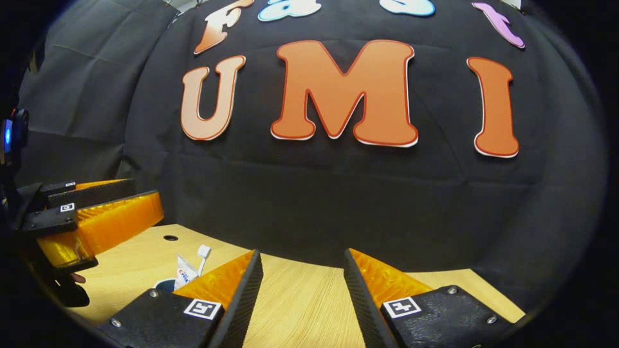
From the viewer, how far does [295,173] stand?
514 mm

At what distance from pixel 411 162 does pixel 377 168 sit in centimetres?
8.2

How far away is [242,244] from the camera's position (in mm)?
609

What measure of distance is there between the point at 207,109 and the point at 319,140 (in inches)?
15.10

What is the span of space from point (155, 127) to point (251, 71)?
0.448 metres

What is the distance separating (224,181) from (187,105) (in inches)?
13.30

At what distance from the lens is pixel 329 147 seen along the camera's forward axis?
0.480 meters

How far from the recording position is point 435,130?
1.312 feet

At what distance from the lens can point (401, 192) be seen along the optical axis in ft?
1.445

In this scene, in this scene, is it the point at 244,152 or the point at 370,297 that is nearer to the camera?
the point at 370,297

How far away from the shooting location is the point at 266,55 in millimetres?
495

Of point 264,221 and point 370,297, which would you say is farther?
point 264,221

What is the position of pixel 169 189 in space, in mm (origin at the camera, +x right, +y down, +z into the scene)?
(-530, 72, 652)

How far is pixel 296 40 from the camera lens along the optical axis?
0.458 metres

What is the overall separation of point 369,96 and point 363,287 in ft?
1.470

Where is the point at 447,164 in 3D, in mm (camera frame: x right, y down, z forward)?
(320, -22, 400)

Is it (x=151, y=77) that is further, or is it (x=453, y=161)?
(x=151, y=77)

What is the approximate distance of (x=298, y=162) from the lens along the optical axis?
0.507 m

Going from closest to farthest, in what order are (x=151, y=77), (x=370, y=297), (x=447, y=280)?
(x=370, y=297) → (x=447, y=280) → (x=151, y=77)

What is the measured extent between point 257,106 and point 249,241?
1.496ft

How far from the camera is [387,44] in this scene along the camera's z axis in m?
0.394

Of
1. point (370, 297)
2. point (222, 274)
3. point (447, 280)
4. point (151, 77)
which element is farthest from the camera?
point (151, 77)

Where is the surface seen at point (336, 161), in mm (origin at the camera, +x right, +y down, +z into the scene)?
(64, -32, 480)
